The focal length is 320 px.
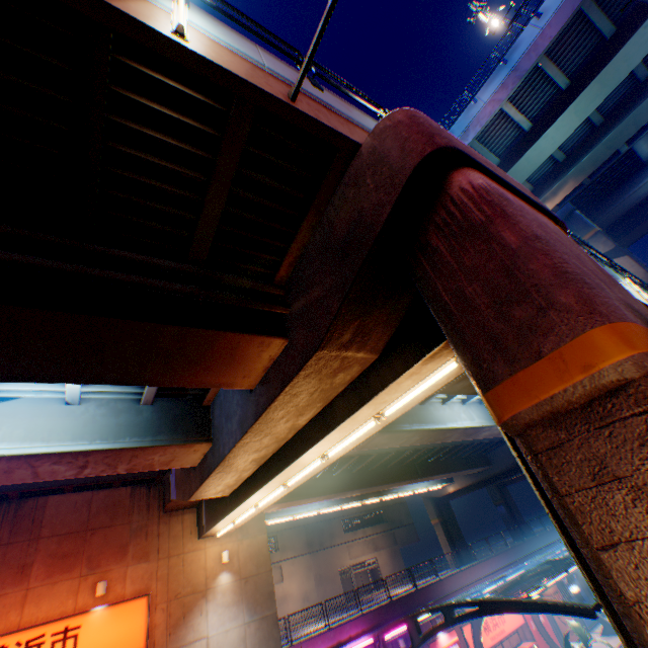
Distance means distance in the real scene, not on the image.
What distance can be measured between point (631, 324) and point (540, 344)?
761 millimetres

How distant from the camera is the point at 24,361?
5.29 m

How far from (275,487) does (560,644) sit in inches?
1269

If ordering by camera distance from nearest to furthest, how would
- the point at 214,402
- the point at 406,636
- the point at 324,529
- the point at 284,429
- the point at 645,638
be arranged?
1. the point at 645,638
2. the point at 284,429
3. the point at 214,402
4. the point at 406,636
5. the point at 324,529

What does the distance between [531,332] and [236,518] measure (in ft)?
44.5

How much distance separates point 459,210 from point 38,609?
17.6m

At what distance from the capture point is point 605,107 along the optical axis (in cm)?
2339

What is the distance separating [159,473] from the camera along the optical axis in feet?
50.8

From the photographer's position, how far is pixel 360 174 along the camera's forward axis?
5.25 metres

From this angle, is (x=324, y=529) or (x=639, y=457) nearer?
(x=639, y=457)

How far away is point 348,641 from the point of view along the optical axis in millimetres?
18672

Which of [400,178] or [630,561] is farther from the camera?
[400,178]

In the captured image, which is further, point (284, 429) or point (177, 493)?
point (177, 493)

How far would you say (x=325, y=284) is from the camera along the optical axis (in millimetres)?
5703

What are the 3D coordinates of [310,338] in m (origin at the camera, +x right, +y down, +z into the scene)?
(-0.25, 0.27, 5.89)

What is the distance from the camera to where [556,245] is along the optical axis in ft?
12.6

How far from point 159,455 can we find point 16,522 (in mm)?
7814

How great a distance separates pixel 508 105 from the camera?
2133 centimetres

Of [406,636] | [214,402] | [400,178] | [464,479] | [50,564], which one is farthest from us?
[464,479]

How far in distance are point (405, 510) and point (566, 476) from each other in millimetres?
56125

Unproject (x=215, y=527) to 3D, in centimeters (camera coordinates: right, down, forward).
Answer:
(-448, 836, 1334)

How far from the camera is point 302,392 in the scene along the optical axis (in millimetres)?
6844

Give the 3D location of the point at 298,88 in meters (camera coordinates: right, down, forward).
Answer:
(-0.37, -3.42, 4.70)
